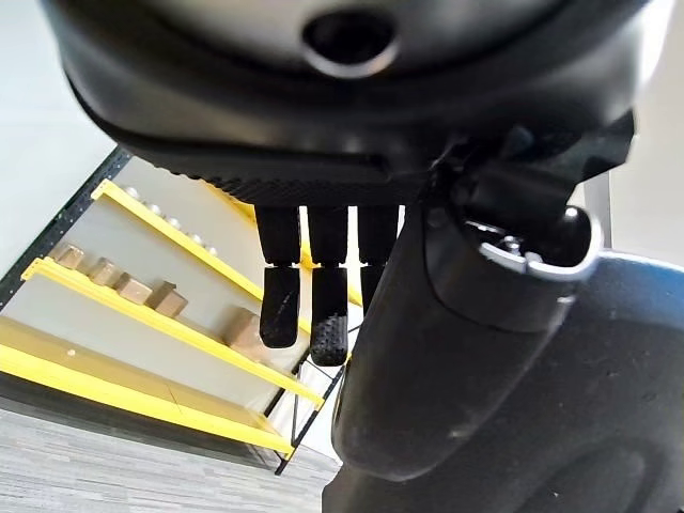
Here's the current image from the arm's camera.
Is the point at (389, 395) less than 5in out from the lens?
Yes
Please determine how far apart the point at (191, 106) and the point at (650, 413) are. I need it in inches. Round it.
6
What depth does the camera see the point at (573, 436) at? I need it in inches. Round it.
4
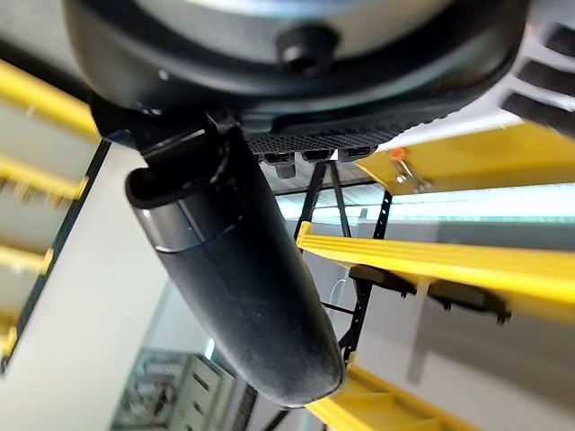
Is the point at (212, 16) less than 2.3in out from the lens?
Yes
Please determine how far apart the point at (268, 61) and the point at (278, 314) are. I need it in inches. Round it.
2
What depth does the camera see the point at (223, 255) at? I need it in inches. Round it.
2
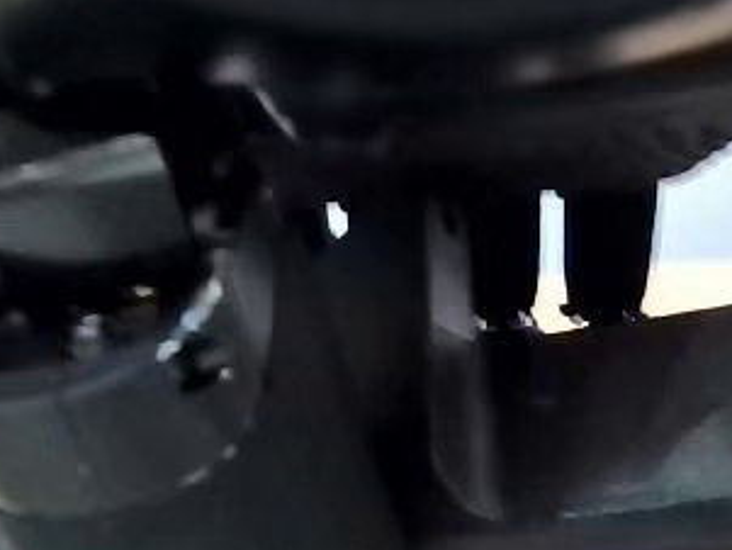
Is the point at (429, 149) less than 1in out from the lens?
No
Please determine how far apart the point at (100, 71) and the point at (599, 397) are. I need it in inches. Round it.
3
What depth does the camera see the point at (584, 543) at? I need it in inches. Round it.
3
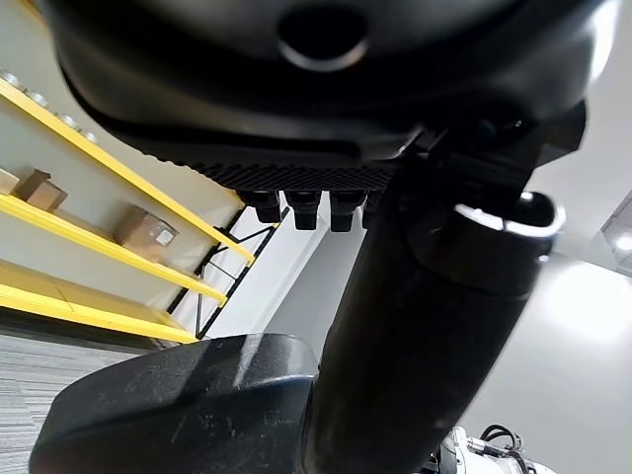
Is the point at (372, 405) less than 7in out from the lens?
Yes
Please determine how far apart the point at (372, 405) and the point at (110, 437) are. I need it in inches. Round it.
4
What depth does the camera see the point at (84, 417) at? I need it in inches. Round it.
4
